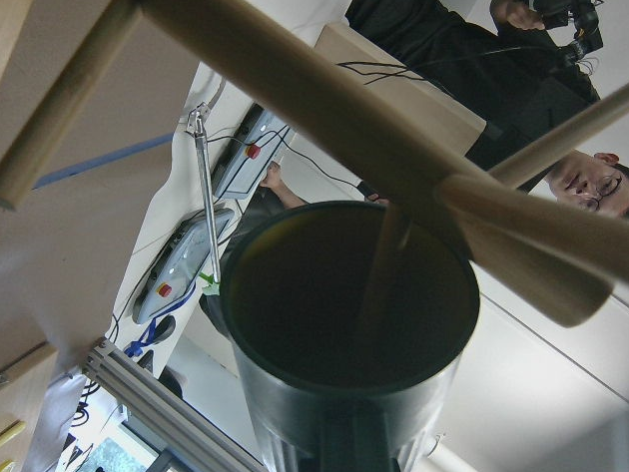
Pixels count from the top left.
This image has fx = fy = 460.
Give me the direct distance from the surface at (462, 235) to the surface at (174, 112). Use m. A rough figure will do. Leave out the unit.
0.39

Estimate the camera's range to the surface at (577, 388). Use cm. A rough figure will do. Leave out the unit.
252

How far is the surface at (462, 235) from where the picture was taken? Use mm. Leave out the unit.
132

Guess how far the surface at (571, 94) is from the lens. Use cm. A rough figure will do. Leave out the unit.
86

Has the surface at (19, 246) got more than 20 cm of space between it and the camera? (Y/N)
Y

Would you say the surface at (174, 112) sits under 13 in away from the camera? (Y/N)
N

